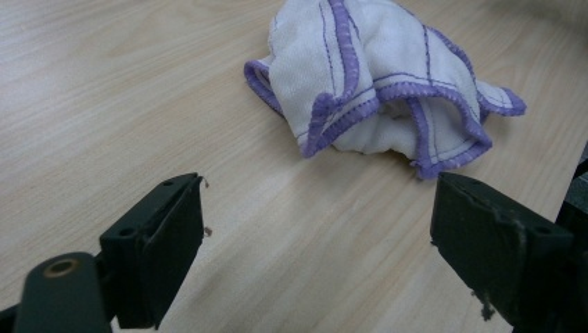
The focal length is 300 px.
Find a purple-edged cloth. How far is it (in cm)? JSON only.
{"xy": [364, 77], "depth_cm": 12.7}
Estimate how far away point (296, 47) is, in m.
0.14
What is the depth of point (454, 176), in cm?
9.2
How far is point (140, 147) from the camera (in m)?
0.14
